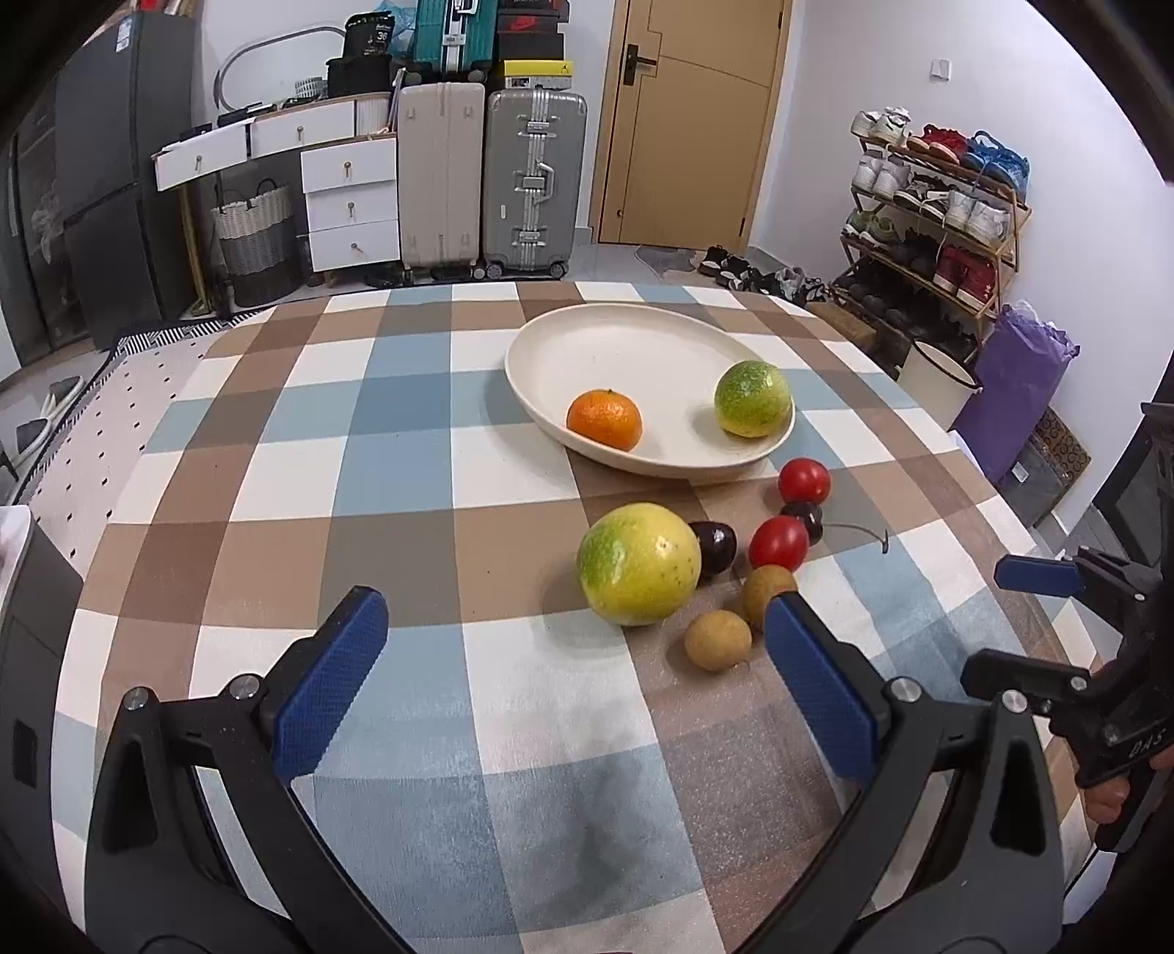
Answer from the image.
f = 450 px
What's the actual width across the mandarin? -> 5.4 cm
What's the straight distance from the yellow-green citrus at (638, 563) over to the green citrus at (753, 400)? -> 18.9 cm
If you measured from the camera, would the mandarin or the yellow-green citrus at (638, 563) be closer? -> The yellow-green citrus
How far is the mandarin at (604, 420) located from the cream plate at (587, 344)? -> 16.4 cm
